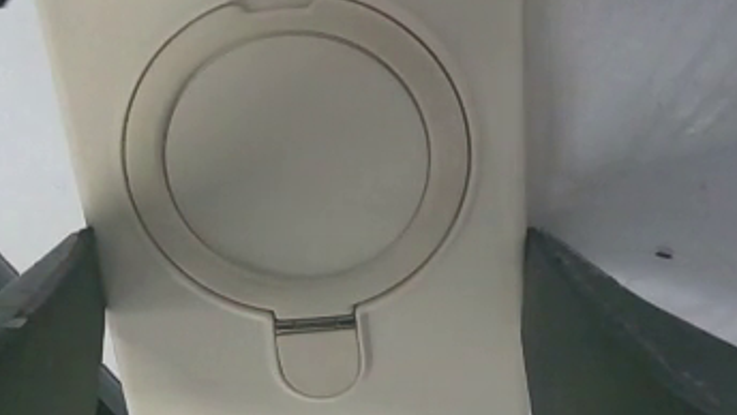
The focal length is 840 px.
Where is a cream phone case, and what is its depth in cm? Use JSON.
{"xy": [290, 82], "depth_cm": 12.9}
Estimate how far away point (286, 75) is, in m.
0.129
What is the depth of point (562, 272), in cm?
12.1
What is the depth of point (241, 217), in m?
0.136
